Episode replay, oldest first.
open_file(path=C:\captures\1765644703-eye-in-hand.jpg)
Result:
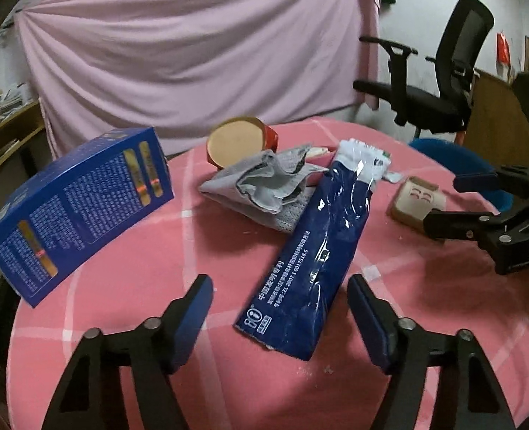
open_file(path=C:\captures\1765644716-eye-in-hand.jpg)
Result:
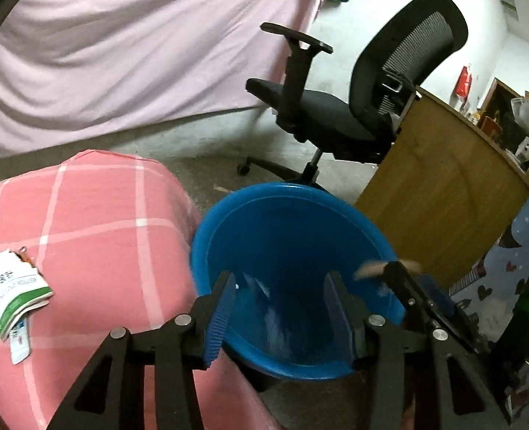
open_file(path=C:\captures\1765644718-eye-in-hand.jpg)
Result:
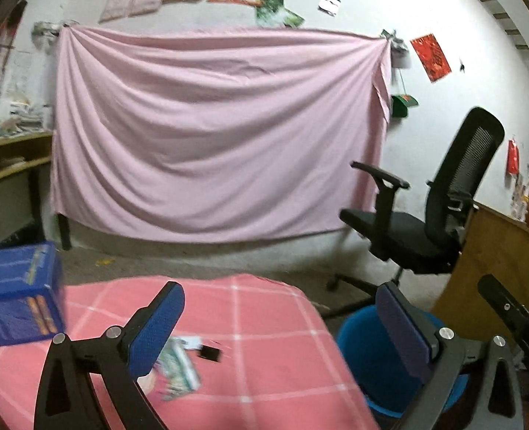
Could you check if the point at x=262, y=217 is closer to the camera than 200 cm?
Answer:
Yes.
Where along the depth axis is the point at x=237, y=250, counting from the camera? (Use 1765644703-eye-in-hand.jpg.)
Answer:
Approximately 15.0 cm.
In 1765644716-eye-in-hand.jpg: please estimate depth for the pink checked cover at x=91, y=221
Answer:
Approximately 15.8 cm.
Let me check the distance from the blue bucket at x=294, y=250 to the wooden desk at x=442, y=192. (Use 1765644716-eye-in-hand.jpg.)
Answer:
Approximately 38.9 cm.
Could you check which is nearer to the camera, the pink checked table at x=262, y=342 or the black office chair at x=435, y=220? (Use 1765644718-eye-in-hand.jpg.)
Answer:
The pink checked table.
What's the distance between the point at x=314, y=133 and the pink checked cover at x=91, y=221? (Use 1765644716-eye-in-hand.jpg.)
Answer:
Approximately 53.2 cm.
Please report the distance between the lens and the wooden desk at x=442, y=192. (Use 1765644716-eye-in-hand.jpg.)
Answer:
Approximately 41.6 cm.
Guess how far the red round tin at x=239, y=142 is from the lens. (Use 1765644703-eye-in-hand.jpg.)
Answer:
Approximately 16.3 cm.
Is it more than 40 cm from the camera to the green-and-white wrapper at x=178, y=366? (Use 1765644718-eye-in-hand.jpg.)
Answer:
No.
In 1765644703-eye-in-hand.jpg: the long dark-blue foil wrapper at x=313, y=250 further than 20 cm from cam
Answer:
No.
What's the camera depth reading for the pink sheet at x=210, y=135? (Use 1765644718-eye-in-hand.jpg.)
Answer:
Approximately 91.9 cm.
